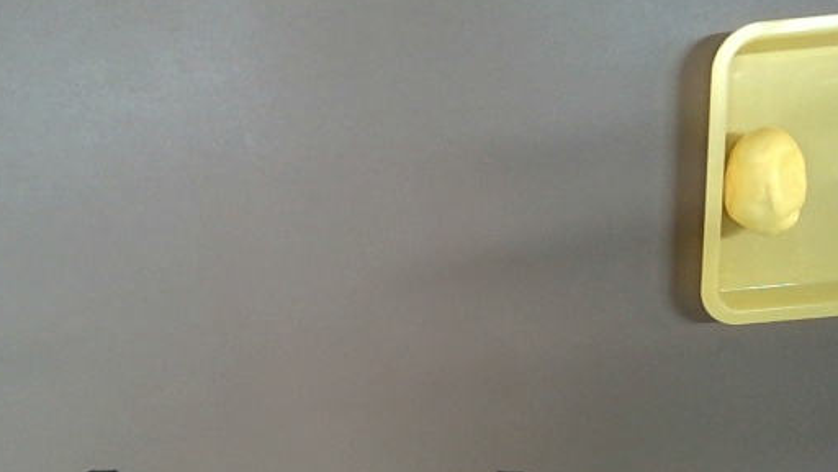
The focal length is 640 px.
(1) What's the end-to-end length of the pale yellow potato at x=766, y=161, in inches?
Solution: Roughly 3.5in.
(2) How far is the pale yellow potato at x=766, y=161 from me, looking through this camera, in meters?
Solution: Maybe 0.522m.
